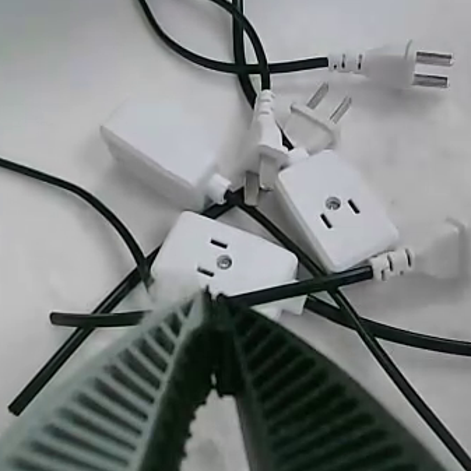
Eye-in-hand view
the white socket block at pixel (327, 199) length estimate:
40 mm.
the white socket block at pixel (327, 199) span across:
29 mm.
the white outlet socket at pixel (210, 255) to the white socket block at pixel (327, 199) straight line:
45 mm.
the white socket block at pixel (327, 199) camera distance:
219 mm.
